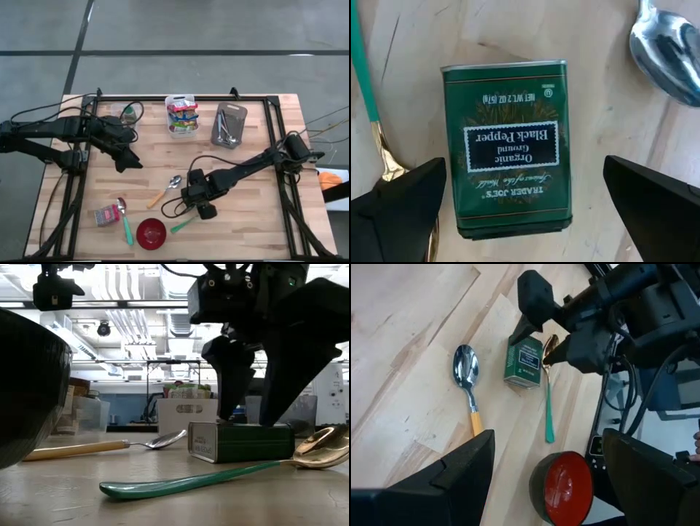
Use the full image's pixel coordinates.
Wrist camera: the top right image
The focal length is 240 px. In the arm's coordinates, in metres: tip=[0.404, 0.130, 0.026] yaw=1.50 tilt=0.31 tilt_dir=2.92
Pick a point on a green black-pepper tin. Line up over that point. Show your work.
Green black-pepper tin: at (508, 149)
Going straight down, the gripper lands at: (530, 169)
Offset right in the picture ~ -0.011 m
Offset up in the picture ~ 0.009 m
Picture right, in the arm's axes = (cos(yaw), sin(yaw)) = (cos(1.50), sin(1.50)) = (0.071, 0.997)
Picture up, in the arm's axes = (-sin(yaw), cos(yaw)) = (-0.997, 0.071)
Move = offset right * picture right + offset up * picture up = -0.011 * (0.071, 0.997) + 0.009 * (-0.997, 0.071) = (-0.010, -0.010) m
New position = tip + move = (0.404, 0.130) + (-0.010, -0.010) = (0.394, 0.120) m
Distance to move = sqrt((-0.010)**2 + (-0.010)**2) = 0.014 m
Already lined up (within 0.02 m)? 0.014 < 0.02, so yes
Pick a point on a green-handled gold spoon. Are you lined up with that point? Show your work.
Green-handled gold spoon: at (356, 66)
Going straight down, the gripper lands at: (530, 169)
Offset right in the picture ~ -0.091 m
Offset up in the picture ~ 0.052 m
Picture right, in the arm's axes = (cos(yaw), sin(yaw)) = (cos(1.50), sin(1.50)) = (0.071, 0.997)
Picture up, in the arm's axes = (-sin(yaw), cos(yaw)) = (-0.997, 0.071)
Move = offset right * picture right + offset up * picture up = -0.091 * (0.071, 0.997) + 0.052 * (-0.997, 0.071) = (-0.058, -0.087) m
New position = tip + move = (0.404, 0.130) + (-0.058, -0.087) = (0.346, 0.043) m
Distance to move = sqrt((-0.058)**2 + (-0.087)**2) = 0.105 m
Lined up (within 0.02 m)? 0.105 >= 0.02, so no
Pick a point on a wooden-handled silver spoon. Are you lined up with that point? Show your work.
Wooden-handled silver spoon: at (676, 50)
Going straight down, the gripper lands at: (530, 169)
Offset right in the picture ~ 0.081 m
Offset up in the picture ~ 0.060 m
Picture right, in the arm's axes = (cos(yaw), sin(yaw)) = (cos(1.50), sin(1.50)) = (0.071, 0.997)
Picture up, in the arm's axes = (-sin(yaw), cos(yaw)) = (-0.997, 0.071)
Move = offset right * picture right + offset up * picture up = 0.081 * (0.071, 0.997) + 0.060 * (-0.997, 0.071) = (-0.054, 0.085) m
New position = tip + move = (0.404, 0.130) + (-0.054, 0.085) = (0.350, 0.215) m
Distance to move = sqrt((-0.054)**2 + 0.085**2) = 0.101 m
Lined up (within 0.02 m)? 0.101 >= 0.02, so no
